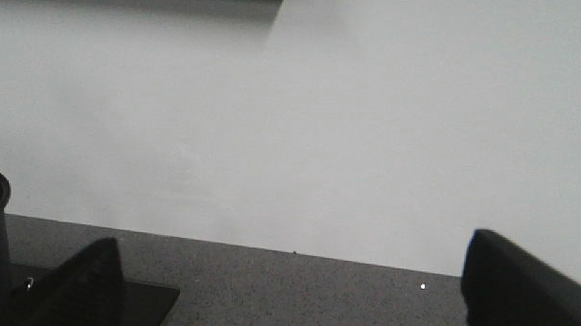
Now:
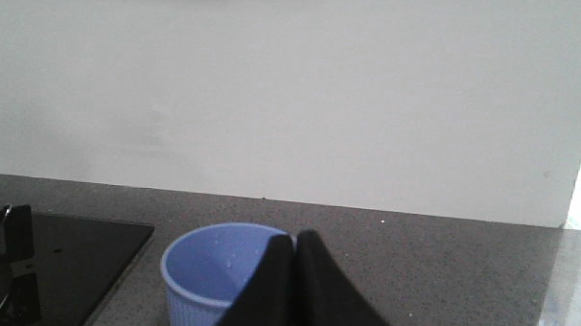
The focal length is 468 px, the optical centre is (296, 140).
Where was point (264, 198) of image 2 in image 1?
[295, 253]
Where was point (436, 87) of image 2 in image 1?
[486, 143]
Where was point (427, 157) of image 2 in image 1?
[473, 216]
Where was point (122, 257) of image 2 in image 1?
out of view
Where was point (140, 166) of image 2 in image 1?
[167, 213]
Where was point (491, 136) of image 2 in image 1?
[547, 197]
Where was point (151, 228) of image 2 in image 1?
[176, 292]
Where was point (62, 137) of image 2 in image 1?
[90, 182]
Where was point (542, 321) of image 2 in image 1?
out of view
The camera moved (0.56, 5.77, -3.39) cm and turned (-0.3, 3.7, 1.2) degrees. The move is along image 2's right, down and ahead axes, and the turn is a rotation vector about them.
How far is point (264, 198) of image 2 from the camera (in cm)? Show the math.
In image 1: (295, 253)
Lens distortion: small
With the camera's turn undone = (295, 253) rotated by (0.3, -3.7, -1.2) degrees = (267, 251)
Shift in y = 251 - 198 = 53 px
Pixels from centre = 251 - 140 = 111 px
Depth = (focal length · move down - pixels from centre · move ahead) / shift = (468 · 5.77 - 111 · (-3.39)) / 53 = (2700.36 - (-376.29)) / 53 = 3076.65 / 53 = 58.1 cm
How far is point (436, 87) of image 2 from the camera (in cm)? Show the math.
In image 1: (486, 143)
Lens distortion: small
With the camera's turn undone = (486, 143) rotated by (0.3, -3.7, -1.2) degrees = (452, 137)
Shift in y = 137 - 87 = 50 px
Pixels from centre = 137 - 140 = -3 px
Depth = (focal length · move down - pixels from centre · move ahead) / shift = (468 · 5.77 - (-3) · (-3.39)) / 50 = (2700.36 - 10.17) / 50 = 2690.19 / 50 = 53.8 cm
